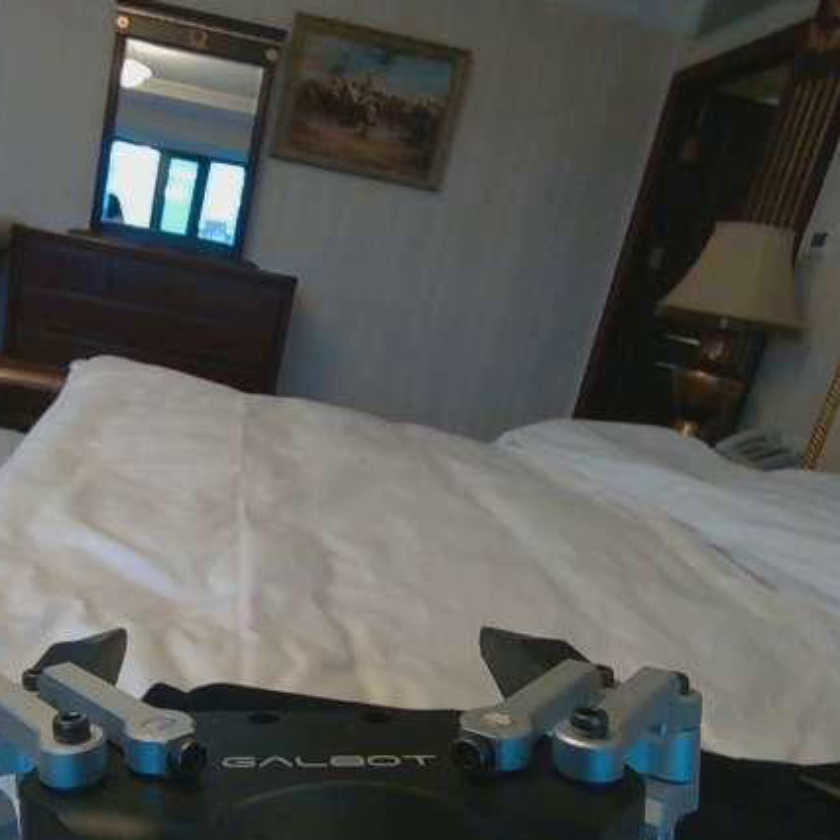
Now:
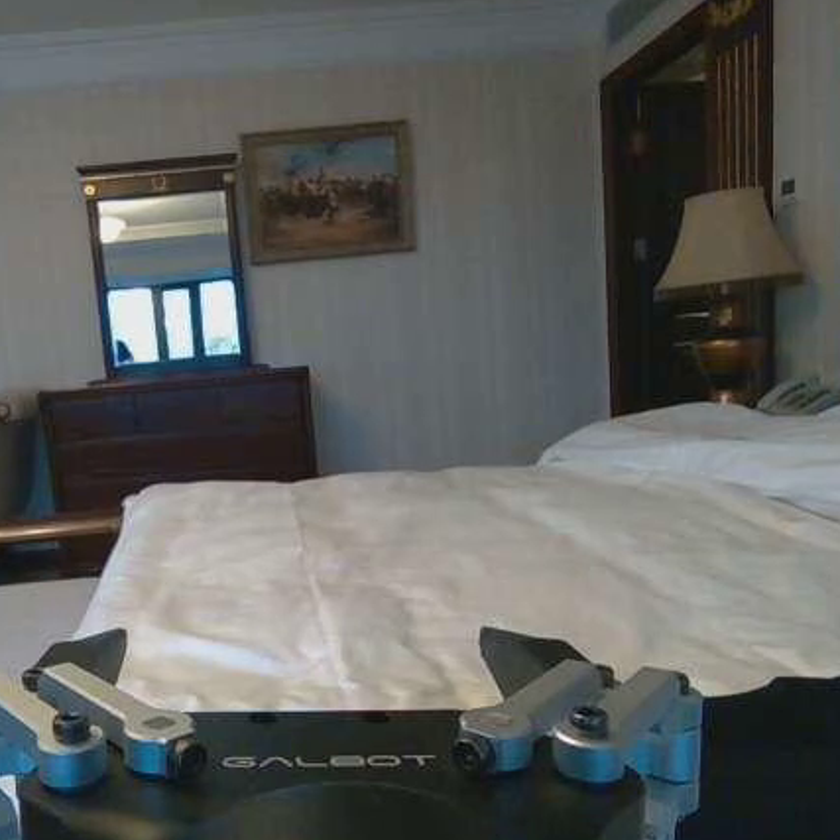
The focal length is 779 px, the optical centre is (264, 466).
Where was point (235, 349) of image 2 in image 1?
[228, 239]
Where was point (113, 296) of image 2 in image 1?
[118, 146]
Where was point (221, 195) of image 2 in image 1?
[259, 72]
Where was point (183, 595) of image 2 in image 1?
[103, 483]
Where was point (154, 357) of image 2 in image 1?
[145, 222]
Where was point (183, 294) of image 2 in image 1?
[192, 167]
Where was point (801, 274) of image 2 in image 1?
[800, 331]
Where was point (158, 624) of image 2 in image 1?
[67, 509]
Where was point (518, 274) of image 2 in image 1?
[530, 248]
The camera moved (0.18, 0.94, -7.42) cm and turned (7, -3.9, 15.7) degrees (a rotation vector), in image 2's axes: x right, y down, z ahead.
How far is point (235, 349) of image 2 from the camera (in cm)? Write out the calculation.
Match in image 1: (228, 239)
Lens distortion: small
Without the rotation = (228, 239) rotated by (-7, 3.9, -15.7) degrees = (235, 349)
Shift in x = 235 − 235 = 0 px, too small to triangulate
Depth by eye ≈ 375.4 cm
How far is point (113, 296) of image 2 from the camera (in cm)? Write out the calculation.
Match in image 1: (118, 146)
Lens distortion: small
Without the rotation = (118, 146) rotated by (-7, 3.9, -15.7) degrees = (112, 296)
Shift in x = 112 − 113 = -1 px, too small to triangulate
Depth by eye ≈ 368.9 cm
